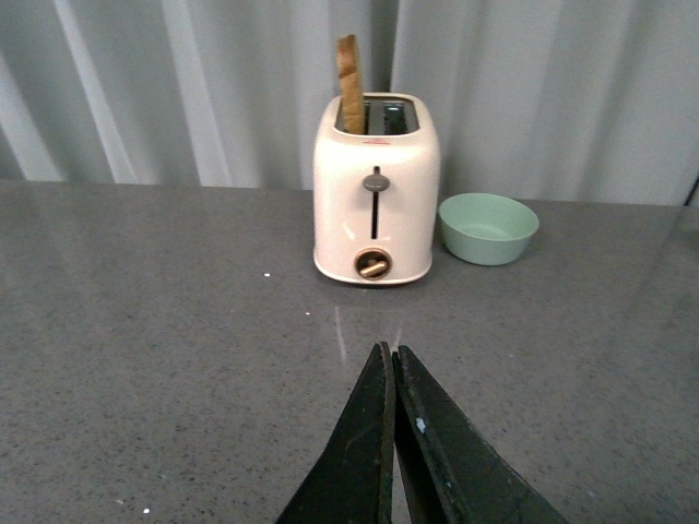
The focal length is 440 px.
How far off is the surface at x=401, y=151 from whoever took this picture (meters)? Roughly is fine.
0.40m
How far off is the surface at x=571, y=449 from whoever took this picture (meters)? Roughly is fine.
0.33m
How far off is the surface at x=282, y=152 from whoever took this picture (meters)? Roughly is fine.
0.69m
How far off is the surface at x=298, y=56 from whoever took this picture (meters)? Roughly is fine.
0.58m
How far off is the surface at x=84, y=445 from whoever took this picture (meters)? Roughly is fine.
0.33m
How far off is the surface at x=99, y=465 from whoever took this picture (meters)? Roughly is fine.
0.32m
